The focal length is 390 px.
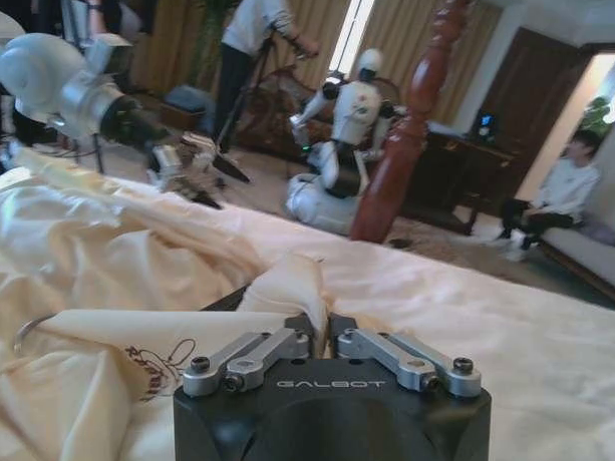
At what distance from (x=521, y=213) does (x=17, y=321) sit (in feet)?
12.480

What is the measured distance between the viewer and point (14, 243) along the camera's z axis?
0.419 m

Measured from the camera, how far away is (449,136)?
3.299 m

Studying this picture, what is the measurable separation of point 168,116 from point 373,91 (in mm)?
2140

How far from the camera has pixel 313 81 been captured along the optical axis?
5007 millimetres

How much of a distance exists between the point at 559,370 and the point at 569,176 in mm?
3347

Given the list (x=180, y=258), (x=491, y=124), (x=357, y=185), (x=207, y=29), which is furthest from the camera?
(x=207, y=29)

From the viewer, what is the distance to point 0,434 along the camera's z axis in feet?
0.746

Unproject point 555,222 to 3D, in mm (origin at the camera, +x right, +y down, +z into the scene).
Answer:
(2079, -63, 3320)

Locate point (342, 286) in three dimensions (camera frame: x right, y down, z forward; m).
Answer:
(0.055, 0.087, 0.617)

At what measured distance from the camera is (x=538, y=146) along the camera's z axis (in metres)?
4.639

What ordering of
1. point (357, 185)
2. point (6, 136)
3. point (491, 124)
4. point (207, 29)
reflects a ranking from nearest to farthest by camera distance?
1. point (6, 136)
2. point (357, 185)
3. point (491, 124)
4. point (207, 29)

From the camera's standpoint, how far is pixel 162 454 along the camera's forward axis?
0.928ft

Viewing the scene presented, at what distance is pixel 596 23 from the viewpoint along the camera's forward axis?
4229 mm

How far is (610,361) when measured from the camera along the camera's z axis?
2.197 ft

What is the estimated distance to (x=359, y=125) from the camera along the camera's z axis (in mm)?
2634

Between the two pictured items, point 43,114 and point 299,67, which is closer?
point 43,114

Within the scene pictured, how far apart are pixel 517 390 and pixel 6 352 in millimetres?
544

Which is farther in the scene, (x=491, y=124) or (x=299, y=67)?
(x=299, y=67)

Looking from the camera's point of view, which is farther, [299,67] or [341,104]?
[299,67]

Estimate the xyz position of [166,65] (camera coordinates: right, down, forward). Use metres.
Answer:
(-1.660, -1.937, 4.553)

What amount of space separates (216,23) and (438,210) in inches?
121.43

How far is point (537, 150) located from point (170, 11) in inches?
177.22
